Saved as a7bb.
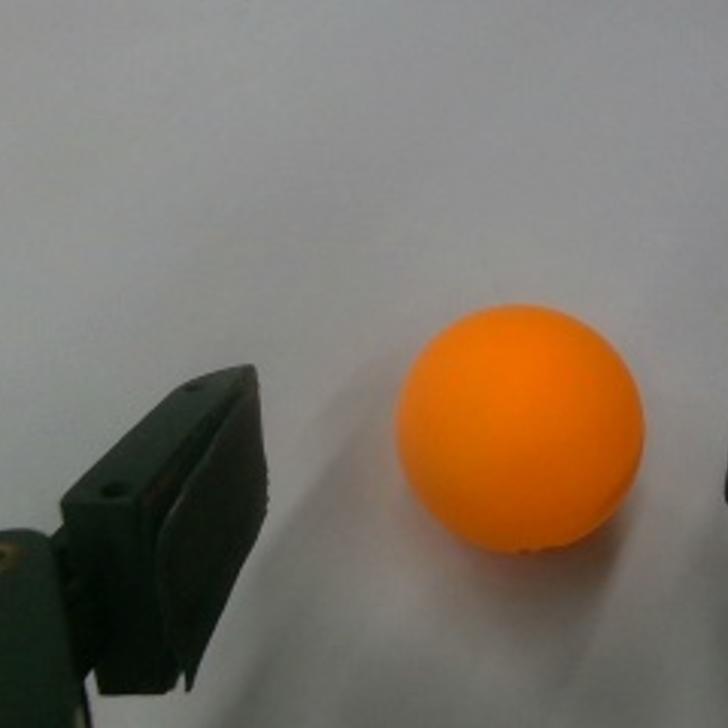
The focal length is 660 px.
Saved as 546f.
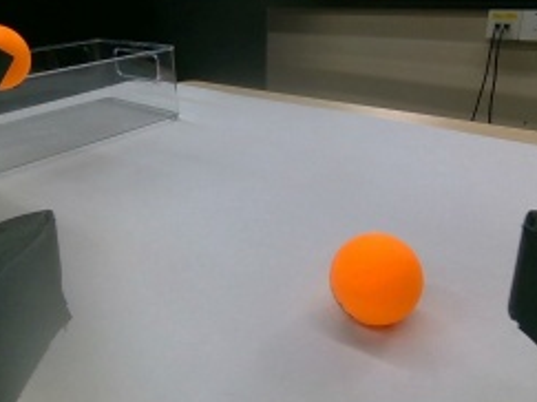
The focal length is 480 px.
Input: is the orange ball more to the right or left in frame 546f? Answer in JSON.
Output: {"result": "right"}
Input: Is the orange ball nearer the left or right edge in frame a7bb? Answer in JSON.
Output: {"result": "right"}
